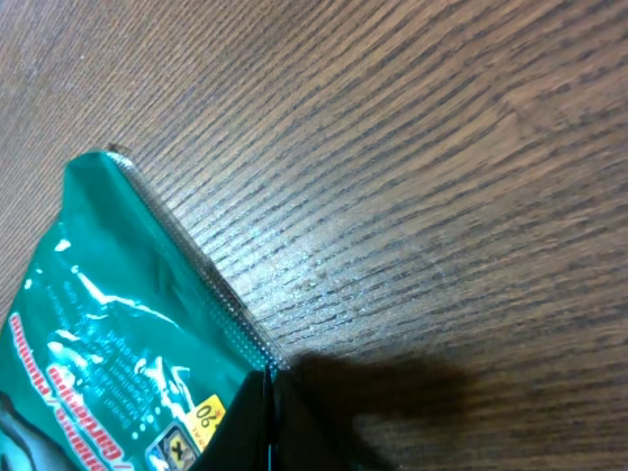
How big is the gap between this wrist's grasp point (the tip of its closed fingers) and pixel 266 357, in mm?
7

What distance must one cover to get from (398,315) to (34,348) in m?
0.118

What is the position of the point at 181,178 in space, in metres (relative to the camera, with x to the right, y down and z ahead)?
(-0.033, -0.014, 0.104)

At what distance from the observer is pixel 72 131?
0.127 metres

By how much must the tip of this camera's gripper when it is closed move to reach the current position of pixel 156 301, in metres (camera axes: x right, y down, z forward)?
(-0.031, -0.018, 0.010)

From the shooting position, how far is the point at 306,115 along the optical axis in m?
0.084

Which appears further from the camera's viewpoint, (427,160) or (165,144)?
(165,144)

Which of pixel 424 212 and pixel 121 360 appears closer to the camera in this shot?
pixel 424 212

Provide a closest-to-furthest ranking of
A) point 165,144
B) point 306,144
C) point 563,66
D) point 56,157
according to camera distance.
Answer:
point 563,66
point 306,144
point 165,144
point 56,157

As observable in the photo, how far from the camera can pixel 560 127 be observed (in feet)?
0.209

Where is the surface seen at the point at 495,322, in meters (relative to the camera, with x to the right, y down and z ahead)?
(0.029, 0.014, 0.070)

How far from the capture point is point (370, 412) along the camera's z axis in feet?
0.271

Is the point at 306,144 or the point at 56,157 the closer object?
the point at 306,144

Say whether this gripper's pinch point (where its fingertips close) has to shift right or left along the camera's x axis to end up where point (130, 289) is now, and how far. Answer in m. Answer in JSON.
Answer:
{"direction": "left", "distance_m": 0.039}

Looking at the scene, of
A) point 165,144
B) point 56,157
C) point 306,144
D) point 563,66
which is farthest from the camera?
point 56,157

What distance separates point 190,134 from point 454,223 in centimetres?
6.4

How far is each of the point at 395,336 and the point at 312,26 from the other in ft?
0.199

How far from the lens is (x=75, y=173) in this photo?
120 mm

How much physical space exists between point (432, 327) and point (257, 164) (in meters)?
0.048

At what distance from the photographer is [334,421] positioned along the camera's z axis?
87 mm

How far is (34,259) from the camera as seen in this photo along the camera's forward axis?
0.130 m

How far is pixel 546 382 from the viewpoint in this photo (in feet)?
0.221

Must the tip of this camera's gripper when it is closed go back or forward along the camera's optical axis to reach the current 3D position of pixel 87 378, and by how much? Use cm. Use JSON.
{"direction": "forward", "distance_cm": 2.4}

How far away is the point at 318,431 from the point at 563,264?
0.145 feet

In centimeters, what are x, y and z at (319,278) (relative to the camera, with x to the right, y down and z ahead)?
(0.1, 0.9, 8.6)

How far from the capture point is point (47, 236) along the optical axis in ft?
0.414

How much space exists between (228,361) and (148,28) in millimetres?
86
